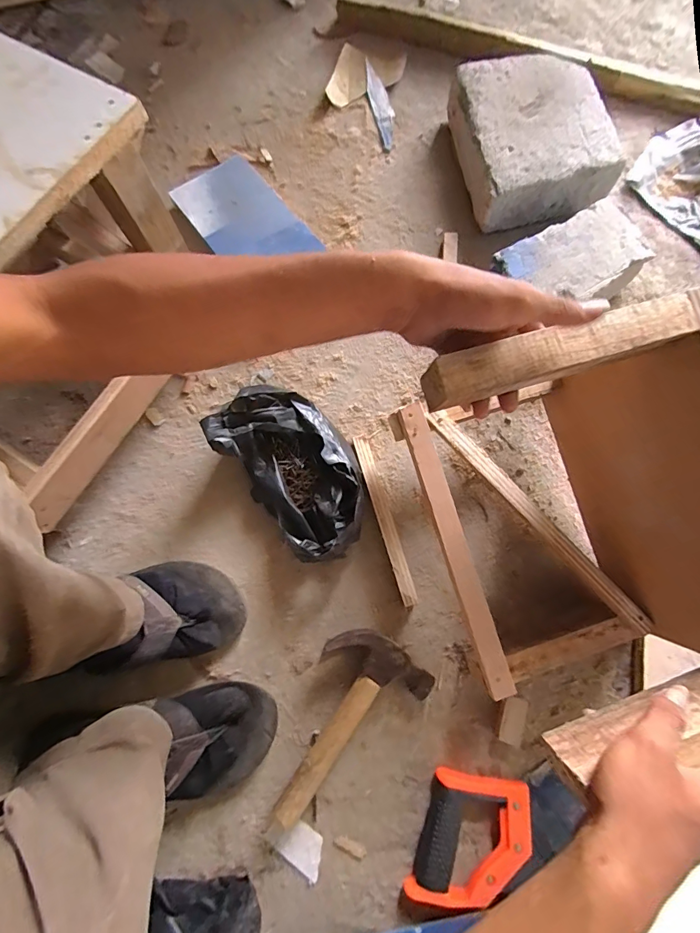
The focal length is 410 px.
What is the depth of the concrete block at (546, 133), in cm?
63.2
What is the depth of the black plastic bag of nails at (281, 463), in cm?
52.0
